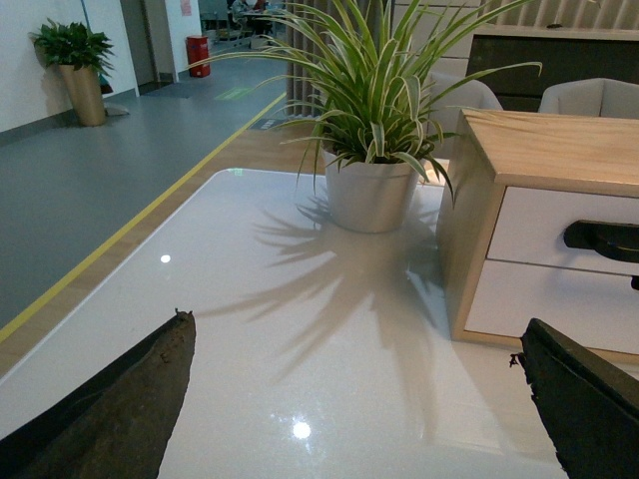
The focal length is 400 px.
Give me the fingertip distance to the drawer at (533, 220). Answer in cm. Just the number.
33.8

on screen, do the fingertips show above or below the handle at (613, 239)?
below

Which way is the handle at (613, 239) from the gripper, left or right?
right

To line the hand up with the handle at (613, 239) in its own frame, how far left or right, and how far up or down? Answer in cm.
right by 25.4; down by 10.3

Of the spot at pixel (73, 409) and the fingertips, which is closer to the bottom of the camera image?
the spot at pixel (73, 409)

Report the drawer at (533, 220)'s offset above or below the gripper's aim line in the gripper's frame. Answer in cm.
down by 9.7

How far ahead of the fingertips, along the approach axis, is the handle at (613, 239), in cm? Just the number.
23.0

